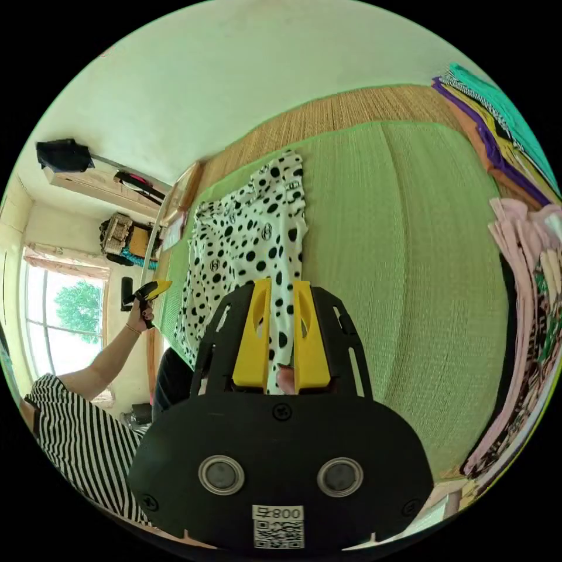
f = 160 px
distance from the surface at <167, 246> to the surface at <202, 194> is roughly 421 millimetres
The depth of the surface at <249, 356> is 68 millimetres.
A string stretched from the surface at <166, 169> to the surface at <159, 235> would measure 1642 millimetres.
For the surface at <167, 246> versus the surface at <366, 219>, closer to the camera is the surface at <366, 219>.
The photo places the surface at <411, 300> at a depth of 193 millimetres.
The surface at <411, 300> lies at a distance from the surface at <249, 356> of about 236 millimetres.
